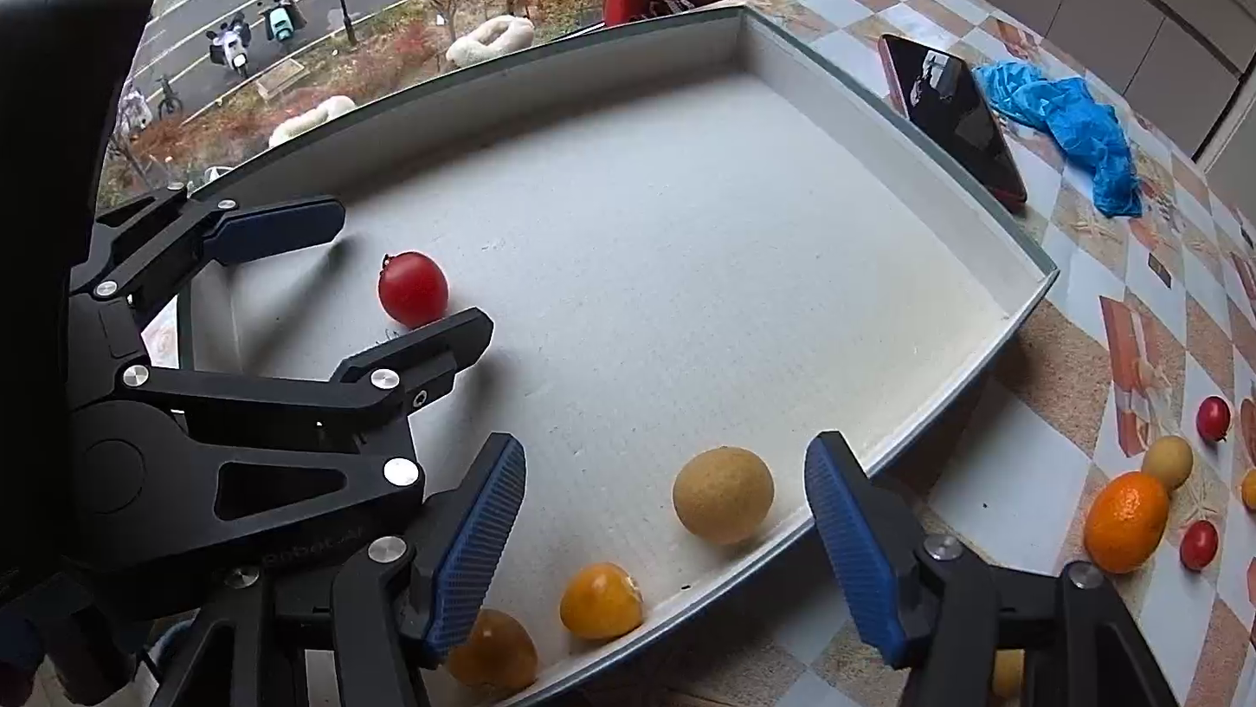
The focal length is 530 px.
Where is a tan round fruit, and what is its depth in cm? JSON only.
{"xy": [724, 495], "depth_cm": 12.6}
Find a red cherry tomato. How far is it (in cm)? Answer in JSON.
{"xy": [412, 288], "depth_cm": 15.3}
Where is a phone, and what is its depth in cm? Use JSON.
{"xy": [953, 110], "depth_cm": 27.8}
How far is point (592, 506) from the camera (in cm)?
14.2
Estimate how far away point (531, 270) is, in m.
0.185
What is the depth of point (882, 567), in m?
0.072
